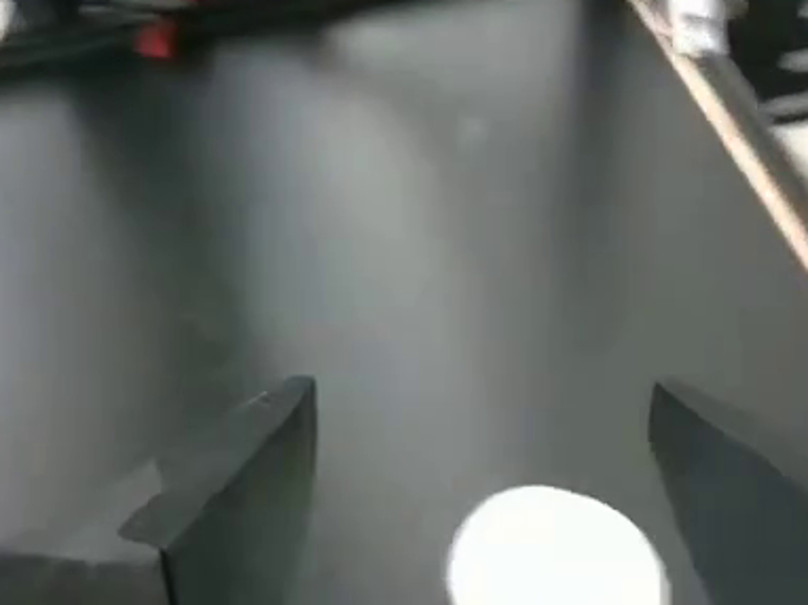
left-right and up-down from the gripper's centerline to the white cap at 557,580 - Right: 2.2 cm; down: 6.8 cm
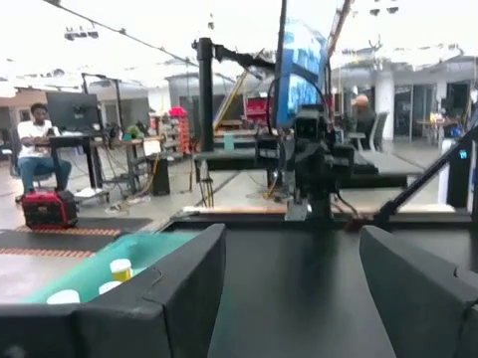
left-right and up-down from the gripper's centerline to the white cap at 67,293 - Left: 25.0 cm; down: 20.3 cm
